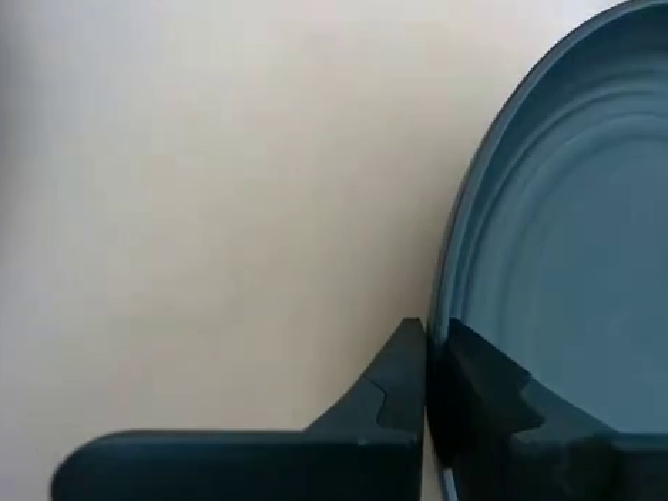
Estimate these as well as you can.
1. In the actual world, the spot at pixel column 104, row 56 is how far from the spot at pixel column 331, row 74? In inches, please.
2.5 inches
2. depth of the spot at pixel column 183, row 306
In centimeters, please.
11.2 centimeters
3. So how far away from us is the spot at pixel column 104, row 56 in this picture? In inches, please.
5.0 inches
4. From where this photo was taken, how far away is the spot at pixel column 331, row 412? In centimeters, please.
6.3 centimeters
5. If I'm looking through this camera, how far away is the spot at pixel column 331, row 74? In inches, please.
6.0 inches
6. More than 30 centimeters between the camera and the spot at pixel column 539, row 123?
no
